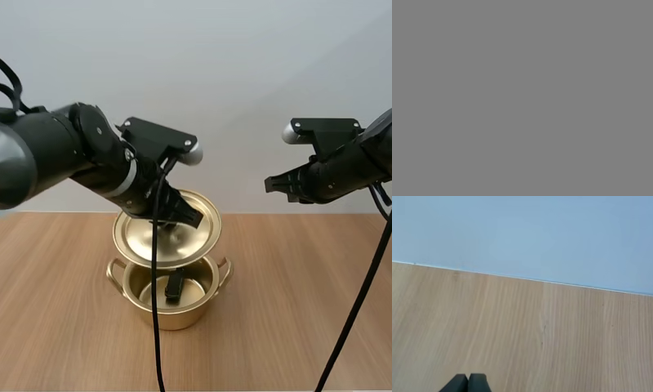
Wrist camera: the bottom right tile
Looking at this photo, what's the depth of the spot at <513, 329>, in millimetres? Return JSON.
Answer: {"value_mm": 336}
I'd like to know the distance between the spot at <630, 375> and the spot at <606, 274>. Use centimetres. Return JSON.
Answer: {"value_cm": 12.9}
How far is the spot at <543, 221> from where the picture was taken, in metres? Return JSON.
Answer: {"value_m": 0.294}
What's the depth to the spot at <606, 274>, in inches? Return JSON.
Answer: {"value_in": 13.8}
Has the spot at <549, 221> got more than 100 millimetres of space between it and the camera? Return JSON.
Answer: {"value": true}
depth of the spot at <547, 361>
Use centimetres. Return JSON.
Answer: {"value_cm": 31.2}
